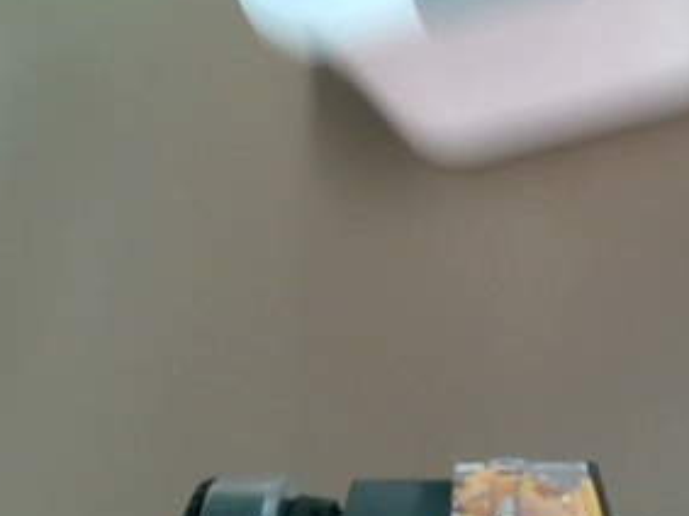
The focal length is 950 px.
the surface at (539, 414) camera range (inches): 16
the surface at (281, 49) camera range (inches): 24
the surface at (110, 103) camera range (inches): 25
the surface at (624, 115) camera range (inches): 18
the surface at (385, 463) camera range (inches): 17
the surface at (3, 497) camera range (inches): 21
